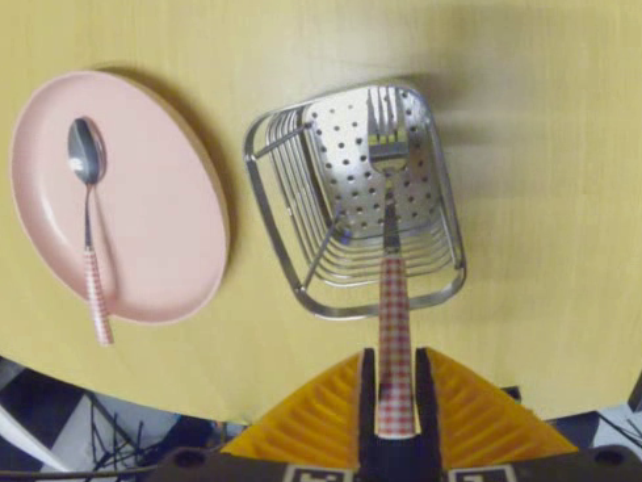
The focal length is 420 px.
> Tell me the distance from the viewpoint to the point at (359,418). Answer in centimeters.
Its depth is about 10.0cm.
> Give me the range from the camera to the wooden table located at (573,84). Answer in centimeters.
It's about 20.9cm away.
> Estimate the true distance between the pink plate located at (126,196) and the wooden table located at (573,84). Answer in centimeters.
Straight line: 32.0cm.
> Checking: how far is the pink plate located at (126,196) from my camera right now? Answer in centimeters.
It's roughly 29.1cm from the lens.
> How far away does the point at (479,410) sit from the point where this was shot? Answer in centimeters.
The camera is 9.8cm from the point at (479,410).
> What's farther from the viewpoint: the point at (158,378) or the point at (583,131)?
The point at (158,378), I'd say.
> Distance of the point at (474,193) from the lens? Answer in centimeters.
The depth is 25.0cm.
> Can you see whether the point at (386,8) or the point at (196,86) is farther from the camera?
The point at (196,86) is further.
